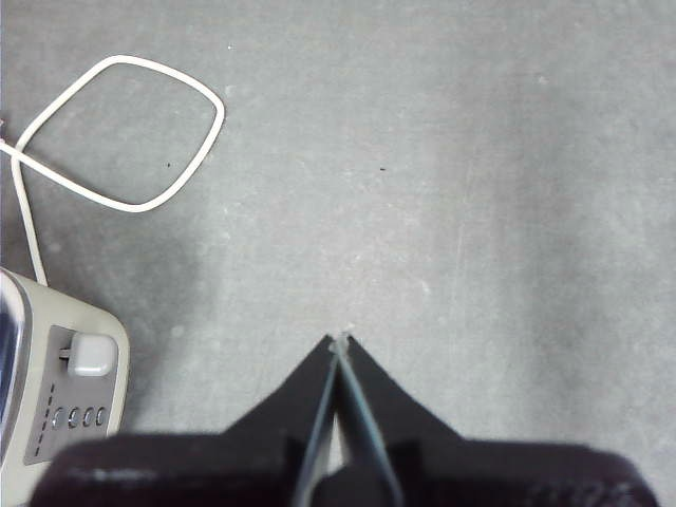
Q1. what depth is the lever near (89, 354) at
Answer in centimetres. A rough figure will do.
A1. about 31 cm

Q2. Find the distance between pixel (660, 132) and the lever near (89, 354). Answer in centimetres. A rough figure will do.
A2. about 61 cm

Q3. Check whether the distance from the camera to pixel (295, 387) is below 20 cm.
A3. yes

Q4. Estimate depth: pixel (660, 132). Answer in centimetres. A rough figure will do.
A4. about 55 cm

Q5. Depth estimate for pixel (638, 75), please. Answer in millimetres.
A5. about 568 mm

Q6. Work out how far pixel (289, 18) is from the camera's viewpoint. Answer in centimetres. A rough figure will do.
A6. about 56 cm

